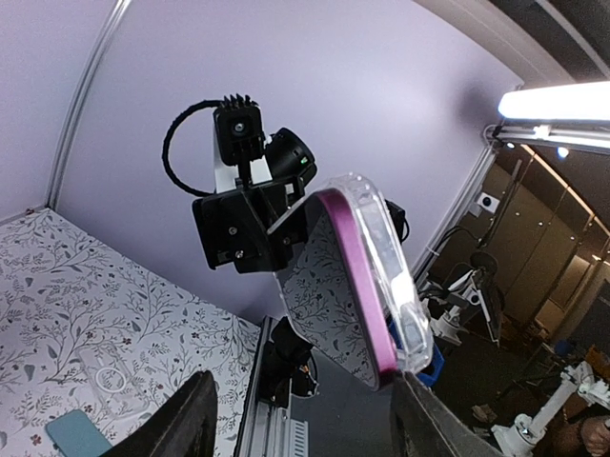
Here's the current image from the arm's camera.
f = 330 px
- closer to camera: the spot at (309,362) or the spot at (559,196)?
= spot at (309,362)
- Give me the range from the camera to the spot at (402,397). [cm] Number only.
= 8.3
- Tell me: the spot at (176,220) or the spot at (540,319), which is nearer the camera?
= spot at (176,220)
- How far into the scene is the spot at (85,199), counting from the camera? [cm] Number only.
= 78.0
